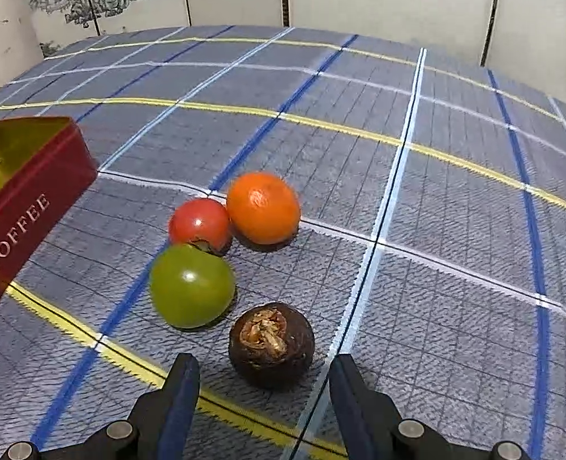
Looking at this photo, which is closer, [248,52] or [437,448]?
[437,448]

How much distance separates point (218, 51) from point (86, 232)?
33.4cm

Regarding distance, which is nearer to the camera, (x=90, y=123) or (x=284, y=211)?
(x=284, y=211)

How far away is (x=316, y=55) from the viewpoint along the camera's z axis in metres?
0.394

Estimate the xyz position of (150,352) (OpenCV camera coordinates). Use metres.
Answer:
(-0.060, 0.054, 0.141)

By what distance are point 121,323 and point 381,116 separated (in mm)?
252

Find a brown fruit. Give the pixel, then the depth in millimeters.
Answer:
[271,345], 123 millimeters

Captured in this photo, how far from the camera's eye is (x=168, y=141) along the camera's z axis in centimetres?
26.1

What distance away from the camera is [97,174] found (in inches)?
9.26

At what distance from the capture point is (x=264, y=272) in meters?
0.172

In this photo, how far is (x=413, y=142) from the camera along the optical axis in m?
0.254

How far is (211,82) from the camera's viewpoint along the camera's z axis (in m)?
0.341

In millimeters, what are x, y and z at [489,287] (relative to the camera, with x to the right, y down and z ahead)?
(112, 28, 162)

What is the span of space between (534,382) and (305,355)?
0.384 ft

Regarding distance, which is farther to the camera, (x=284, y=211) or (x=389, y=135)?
(x=389, y=135)

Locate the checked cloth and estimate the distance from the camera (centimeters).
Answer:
(464,241), 18.5 centimeters

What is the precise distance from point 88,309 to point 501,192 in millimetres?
275

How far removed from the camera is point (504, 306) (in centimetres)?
15.3

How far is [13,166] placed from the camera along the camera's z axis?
0.851 feet
